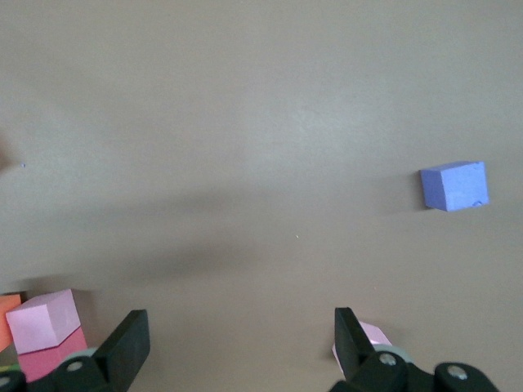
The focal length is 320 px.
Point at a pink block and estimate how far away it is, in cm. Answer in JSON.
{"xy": [44, 320], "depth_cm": 44.3}
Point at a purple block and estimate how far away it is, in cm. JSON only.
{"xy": [454, 185], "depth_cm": 43.2}
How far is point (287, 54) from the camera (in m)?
0.47
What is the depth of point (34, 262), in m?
0.49
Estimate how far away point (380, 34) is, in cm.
46.6
